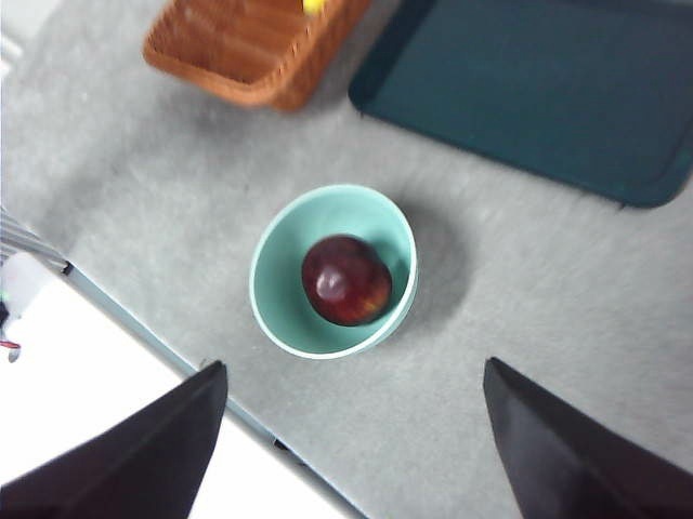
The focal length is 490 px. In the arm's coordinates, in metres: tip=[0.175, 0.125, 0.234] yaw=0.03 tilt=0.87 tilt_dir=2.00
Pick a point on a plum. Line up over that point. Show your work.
Plum: pixel (344, 279)
Where the gripper would land: (495, 434)
Gap right in the image ≈ -0.075 m
Gap up in the image ≈ 0.090 m
Image right, in the arm's axes = (cos(yaw), sin(yaw)) = (cos(0.03), sin(0.03)) = (1.000, 0.030)
Image up, in the arm's axes = (-sin(yaw), cos(yaw)) = (-0.030, 1.000)
Move = gap right × image right + gap up × image up = -0.075 × (1.000, 0.030) + 0.090 × (-0.030, 1.000) = (-0.078, 0.088) m
Goal = tip + move = (0.175, 0.125) + (-0.078, 0.088) = (0.097, 0.213) m
Length of the move = √((-0.078)² + 0.088²) = 0.118 m
Lined up before moving (within 0.02 m)? 0.118 ≥ 0.02, so no
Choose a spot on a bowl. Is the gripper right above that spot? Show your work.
Bowl: pixel (284, 314)
Where the gripper would land: (495, 434)
Gap right in the image ≈ -0.135 m
Gap up in the image ≈ 0.081 m
Image right, in the arm's axes = (cos(yaw), sin(yaw)) = (cos(0.03), sin(0.03)) = (1.000, 0.030)
Image up, in the arm's axes = (-sin(yaw), cos(yaw)) = (-0.030, 1.000)
Move = gap right × image right + gap up × image up = -0.135 × (1.000, 0.030) + 0.081 × (-0.030, 1.000) = (-0.137, 0.077) m
Goal = tip + move = (0.175, 0.125) + (-0.137, 0.077) = (0.038, 0.202) m
Length of the move = √((-0.137)² + 0.077²) = 0.157 m
Lined up (within 0.02 m)? 0.157 ≥ 0.02, so no
